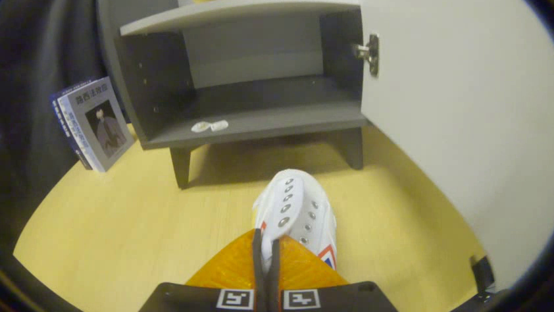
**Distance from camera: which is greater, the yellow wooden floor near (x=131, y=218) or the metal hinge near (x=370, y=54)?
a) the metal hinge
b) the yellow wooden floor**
b) the yellow wooden floor

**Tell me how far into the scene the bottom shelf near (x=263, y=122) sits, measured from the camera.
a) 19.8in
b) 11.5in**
b) 11.5in

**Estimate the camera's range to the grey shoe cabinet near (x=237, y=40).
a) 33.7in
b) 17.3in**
b) 17.3in

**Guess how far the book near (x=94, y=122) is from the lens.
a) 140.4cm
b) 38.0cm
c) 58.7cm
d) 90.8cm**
b) 38.0cm

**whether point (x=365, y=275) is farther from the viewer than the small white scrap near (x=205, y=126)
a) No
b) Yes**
a) No

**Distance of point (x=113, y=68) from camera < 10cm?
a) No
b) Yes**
a) No

